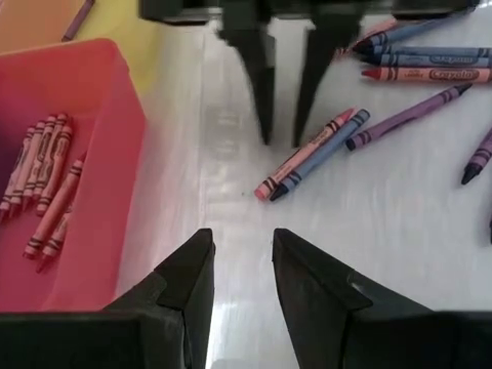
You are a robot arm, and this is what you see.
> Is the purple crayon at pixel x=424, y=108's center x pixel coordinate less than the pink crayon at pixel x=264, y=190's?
No
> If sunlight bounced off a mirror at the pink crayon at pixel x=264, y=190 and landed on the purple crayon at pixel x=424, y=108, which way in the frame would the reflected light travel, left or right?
Right
